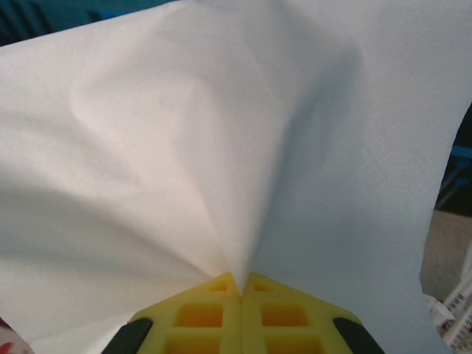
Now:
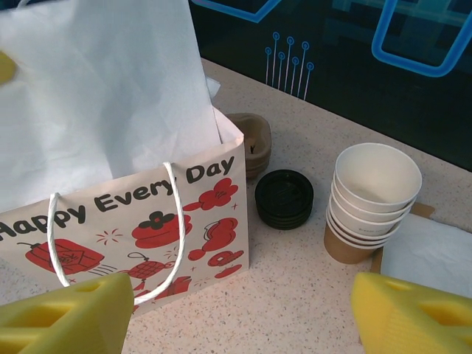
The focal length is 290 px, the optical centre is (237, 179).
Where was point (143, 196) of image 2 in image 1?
out of view
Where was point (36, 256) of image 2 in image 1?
out of view
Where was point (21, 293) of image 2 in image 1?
out of view
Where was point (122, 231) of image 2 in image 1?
out of view
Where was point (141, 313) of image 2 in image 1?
out of view
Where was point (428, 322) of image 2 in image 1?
on the gripper
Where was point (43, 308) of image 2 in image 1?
on the gripper
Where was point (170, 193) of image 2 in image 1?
out of view
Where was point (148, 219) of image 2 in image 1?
out of view
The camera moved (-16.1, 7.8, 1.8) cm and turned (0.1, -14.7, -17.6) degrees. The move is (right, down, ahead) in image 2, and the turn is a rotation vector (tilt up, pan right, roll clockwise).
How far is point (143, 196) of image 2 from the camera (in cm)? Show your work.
In image 1: out of view, so can't triangulate
Depth by eye ≈ 22.7 cm
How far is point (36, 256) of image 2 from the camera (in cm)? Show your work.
In image 1: out of view, so can't triangulate
Depth by eye ≈ 23.4 cm
